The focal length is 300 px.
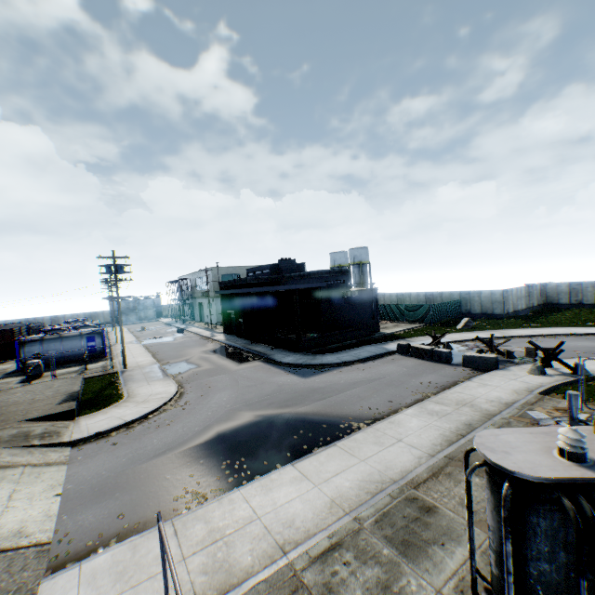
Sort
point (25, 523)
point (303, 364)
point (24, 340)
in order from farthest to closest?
point (24, 340) → point (303, 364) → point (25, 523)

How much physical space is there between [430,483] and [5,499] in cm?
1248

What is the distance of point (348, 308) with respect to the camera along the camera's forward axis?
3047cm

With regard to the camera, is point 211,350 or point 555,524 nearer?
point 555,524

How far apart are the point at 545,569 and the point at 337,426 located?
8590 millimetres

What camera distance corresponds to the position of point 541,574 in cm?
434

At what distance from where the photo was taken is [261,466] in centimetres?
1018

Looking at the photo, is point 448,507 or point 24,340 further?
point 24,340

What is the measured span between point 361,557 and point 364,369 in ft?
46.7

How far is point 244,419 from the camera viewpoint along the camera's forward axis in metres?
13.9

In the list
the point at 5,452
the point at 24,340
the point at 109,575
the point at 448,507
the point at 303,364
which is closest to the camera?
the point at 109,575

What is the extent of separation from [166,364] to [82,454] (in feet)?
47.5

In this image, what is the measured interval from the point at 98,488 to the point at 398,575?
9328 mm

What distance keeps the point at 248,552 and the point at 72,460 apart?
356 inches

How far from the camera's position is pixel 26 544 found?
745 cm

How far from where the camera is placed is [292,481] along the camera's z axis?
29.5 ft

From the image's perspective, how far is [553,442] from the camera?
492 cm

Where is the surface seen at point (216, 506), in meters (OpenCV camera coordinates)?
(-2.24, 5.74, 8.18)

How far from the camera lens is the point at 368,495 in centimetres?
814

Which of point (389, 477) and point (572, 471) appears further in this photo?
point (389, 477)

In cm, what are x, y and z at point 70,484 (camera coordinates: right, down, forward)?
(-764, 630, 1000)

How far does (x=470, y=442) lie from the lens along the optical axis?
10273 millimetres

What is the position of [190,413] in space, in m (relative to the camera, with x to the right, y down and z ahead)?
(-5.48, 5.91, 15.18)
